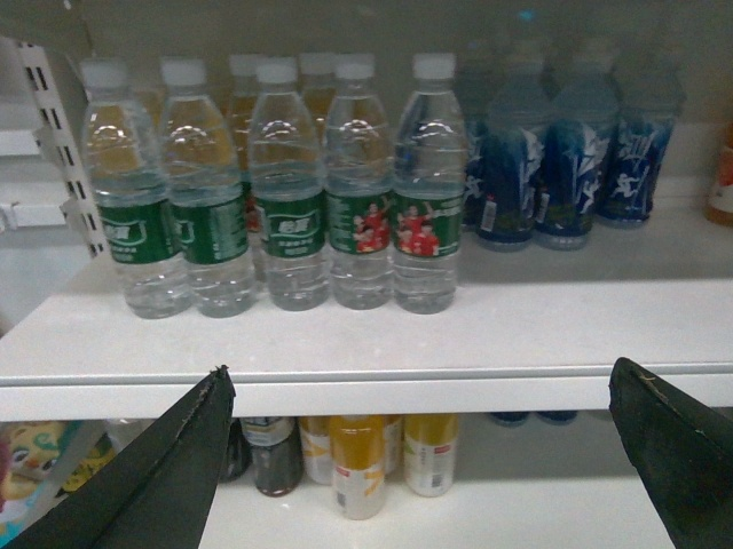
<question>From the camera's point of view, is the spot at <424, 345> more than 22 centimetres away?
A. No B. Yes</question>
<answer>B.</answer>
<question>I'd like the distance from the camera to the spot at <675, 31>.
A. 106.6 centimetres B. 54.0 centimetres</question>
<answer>B.</answer>
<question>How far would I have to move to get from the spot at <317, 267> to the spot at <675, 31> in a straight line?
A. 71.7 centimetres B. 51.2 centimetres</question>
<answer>B.</answer>
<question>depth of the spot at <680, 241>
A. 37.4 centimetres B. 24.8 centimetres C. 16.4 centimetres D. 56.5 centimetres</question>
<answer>D.</answer>
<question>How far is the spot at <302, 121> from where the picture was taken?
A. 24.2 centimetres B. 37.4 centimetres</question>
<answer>B.</answer>
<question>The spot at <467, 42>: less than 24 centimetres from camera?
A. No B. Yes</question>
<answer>A.</answer>
